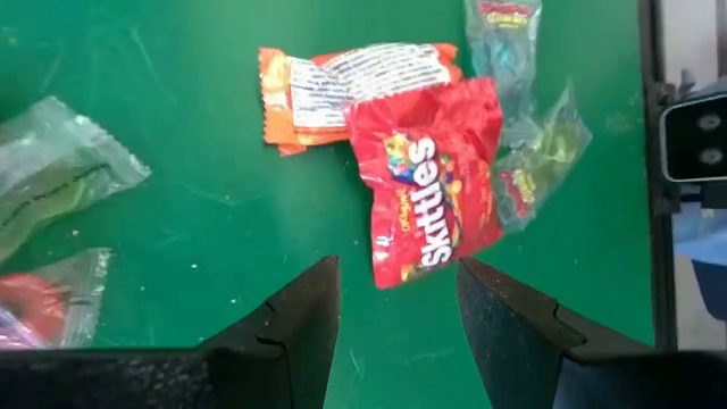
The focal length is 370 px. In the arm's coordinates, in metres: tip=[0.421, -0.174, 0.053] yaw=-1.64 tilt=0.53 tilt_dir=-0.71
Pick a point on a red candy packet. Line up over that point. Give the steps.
Red candy packet: pixel (425, 131)
Going straight down, the gripper lands at: (352, 260)
Error right in the image ~ 0.021 m
Error up in the image ~ 0.051 m
Image right, in the arm's axes = (cos(yaw), sin(yaw)) = (cos(-1.64), sin(-1.64)) = (-0.069, -0.998)
Image up, in the arm's axes = (-sin(yaw), cos(yaw)) = (0.998, -0.069)
Move = error right * image right + error up * image up = 0.021 * (-0.069, -0.998) + 0.051 * (0.998, -0.069) = (0.049, -0.024) m
Target = tip + move = (0.421, -0.174) + (0.049, -0.024) = (0.470, -0.198) m
Distance to move = sqrt(0.049**2 + (-0.024)**2) = 0.055 m
Lined up before the move (within 0.02 m)? 0.055 >= 0.02, so no
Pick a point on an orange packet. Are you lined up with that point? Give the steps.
Orange packet: pixel (311, 86)
Going straight down, the gripper lands at: (352, 260)
Error right in the image ~ -0.023 m
Error up in the image ~ 0.065 m
Image right, in the arm's axes = (cos(yaw), sin(yaw)) = (cos(-1.64), sin(-1.64)) = (-0.069, -0.998)
Image up, in the arm's axes = (-sin(yaw), cos(yaw)) = (0.998, -0.069)
Move = error right * image right + error up * image up = -0.023 * (-0.069, -0.998) + 0.065 * (0.998, -0.069) = (0.066, 0.018) m
Target = tip + move = (0.421, -0.174) + (0.066, 0.018) = (0.487, -0.156) m
Distance to move = sqrt(0.066**2 + 0.018**2) = 0.068 m
Lined up (within 0.02 m)? 0.068 >= 0.02, so no
